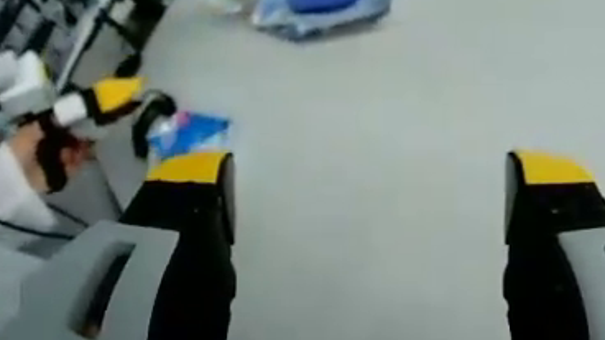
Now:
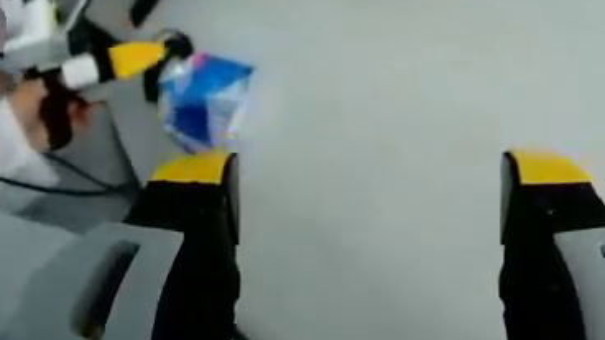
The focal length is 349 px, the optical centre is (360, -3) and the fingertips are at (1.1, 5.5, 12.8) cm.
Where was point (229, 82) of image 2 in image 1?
[210, 135]
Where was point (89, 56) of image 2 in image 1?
[78, 95]
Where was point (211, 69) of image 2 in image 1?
[193, 125]
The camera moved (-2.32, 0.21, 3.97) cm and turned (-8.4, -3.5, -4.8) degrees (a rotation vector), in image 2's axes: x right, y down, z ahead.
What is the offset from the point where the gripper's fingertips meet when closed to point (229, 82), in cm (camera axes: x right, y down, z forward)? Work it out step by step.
Match in image 1: (210, 135)
Lens distortion: too large to triangulate
Depth: about 29.8 cm
Right of the camera: about -12.1 cm
Down from the camera: about 7.8 cm
From the fingertips = (right, down, depth) - fingertips = (-12.1, 7.8, 29.8) - (1.1, 5.5, 12.8) = (-13.2, 2.3, 17.0) cm
If I closed now, would that point be between the fingertips? no
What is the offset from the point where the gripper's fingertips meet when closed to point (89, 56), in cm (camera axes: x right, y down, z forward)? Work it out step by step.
Match in image 1: (78, 95)
Lens distortion: too large to triangulate
Depth: about 22.7 cm
Right of the camera: about -23.0 cm
Down from the camera: about 5.0 cm
From the fingertips = (right, down, depth) - fingertips = (-23.0, 5.0, 22.7) - (1.1, 5.5, 12.8) = (-24.1, -0.5, 9.9) cm
If I closed now, would that point be between the fingertips? no
